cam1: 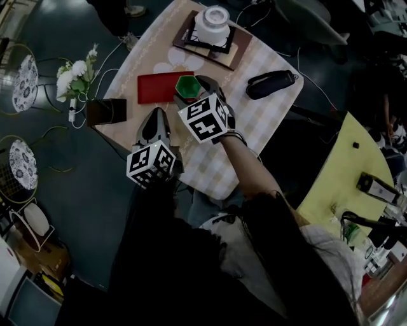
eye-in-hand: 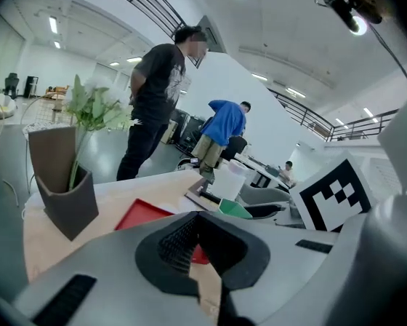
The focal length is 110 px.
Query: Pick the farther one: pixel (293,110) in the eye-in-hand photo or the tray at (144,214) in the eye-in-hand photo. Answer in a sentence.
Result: It would be pixel (293,110) in the eye-in-hand photo.
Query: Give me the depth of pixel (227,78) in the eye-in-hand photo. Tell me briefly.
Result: Approximately 278.1cm.
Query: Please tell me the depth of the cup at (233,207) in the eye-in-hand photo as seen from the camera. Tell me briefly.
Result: Somewhere near 20.4cm.
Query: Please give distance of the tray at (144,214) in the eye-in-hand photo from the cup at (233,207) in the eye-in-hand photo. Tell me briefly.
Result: Close to 19.5cm.
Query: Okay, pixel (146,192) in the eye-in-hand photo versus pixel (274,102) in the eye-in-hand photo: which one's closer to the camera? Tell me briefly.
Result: Looks like pixel (146,192) in the eye-in-hand photo.
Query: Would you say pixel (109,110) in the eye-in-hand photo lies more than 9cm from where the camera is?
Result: yes
